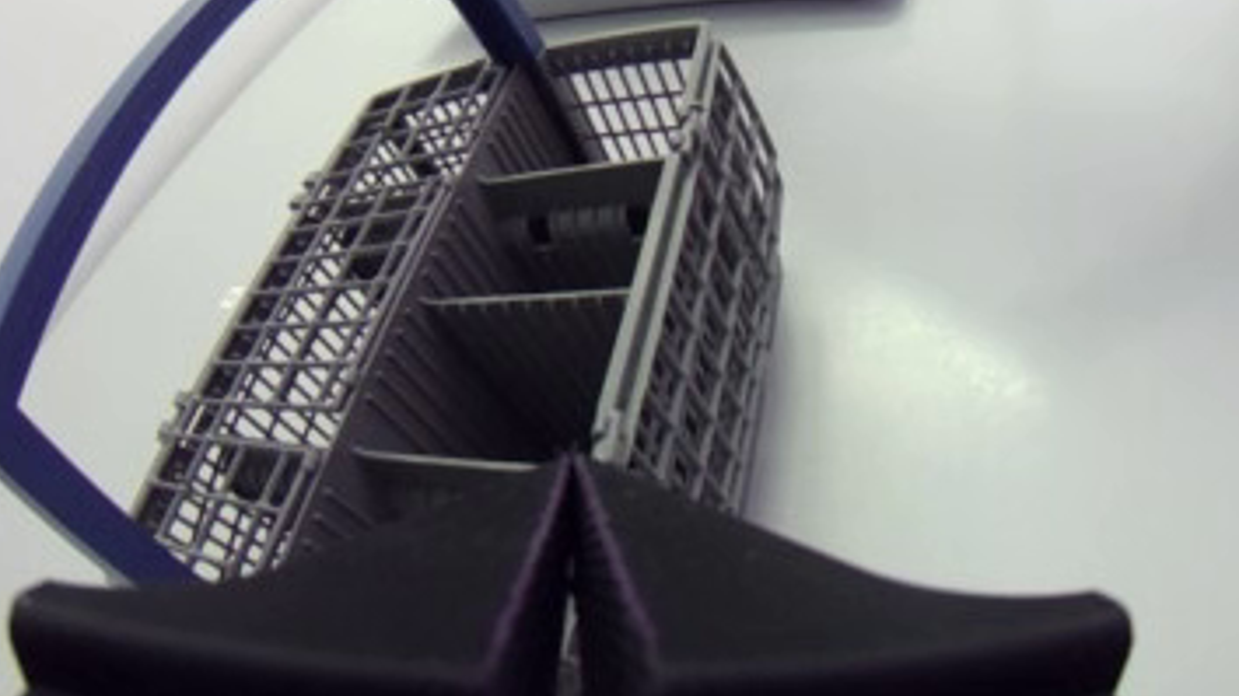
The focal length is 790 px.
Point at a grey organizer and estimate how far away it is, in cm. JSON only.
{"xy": [505, 313], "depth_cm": 21.9}
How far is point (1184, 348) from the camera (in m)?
0.22
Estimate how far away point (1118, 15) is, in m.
0.34
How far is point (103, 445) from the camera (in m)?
0.46
